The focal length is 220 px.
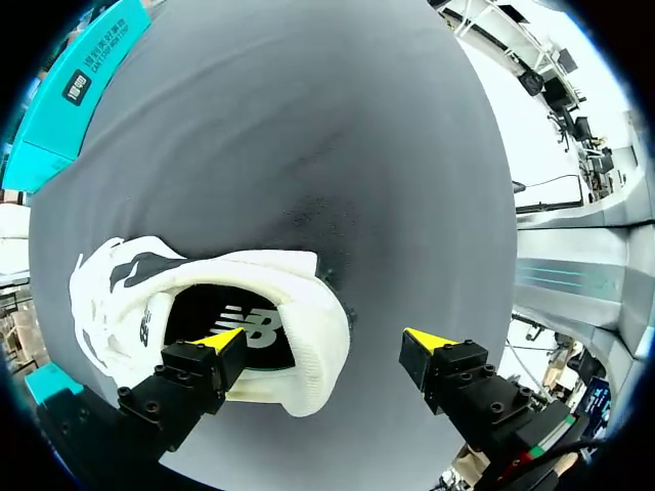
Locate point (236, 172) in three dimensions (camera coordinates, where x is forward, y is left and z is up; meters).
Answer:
(0.170, 0.078, 0.069)

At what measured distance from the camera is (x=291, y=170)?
0.580ft

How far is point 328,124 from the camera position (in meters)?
0.180

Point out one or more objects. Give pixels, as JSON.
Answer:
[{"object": "shoe", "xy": [134, 292]}]

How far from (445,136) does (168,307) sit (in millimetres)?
296

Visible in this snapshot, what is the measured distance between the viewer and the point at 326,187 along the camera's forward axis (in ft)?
0.595

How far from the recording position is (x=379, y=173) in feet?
0.616

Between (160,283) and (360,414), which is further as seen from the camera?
(360,414)

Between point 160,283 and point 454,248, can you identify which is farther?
point 454,248

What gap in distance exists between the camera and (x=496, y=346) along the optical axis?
0.222m

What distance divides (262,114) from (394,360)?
0.279 meters

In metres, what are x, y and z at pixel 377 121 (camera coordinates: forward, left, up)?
(0.186, -0.052, 0.131)

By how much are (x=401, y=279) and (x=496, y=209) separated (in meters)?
0.172

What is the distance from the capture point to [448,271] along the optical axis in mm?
201

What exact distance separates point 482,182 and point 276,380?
291mm

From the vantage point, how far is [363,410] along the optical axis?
0.194m

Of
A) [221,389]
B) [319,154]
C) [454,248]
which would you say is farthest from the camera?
[454,248]

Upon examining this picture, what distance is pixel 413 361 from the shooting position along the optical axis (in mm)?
87
